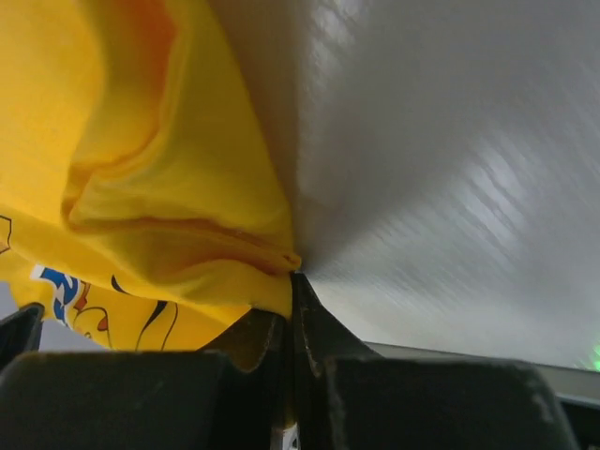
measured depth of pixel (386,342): 18.7 centimetres
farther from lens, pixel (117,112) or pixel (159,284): pixel (159,284)
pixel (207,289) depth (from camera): 11.4 centimetres
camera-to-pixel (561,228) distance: 7.0 centimetres
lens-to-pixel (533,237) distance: 7.5 centimetres
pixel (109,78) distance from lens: 8.5 centimetres
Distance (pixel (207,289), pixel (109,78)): 6.3 centimetres
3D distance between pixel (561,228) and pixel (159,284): 10.8 centimetres
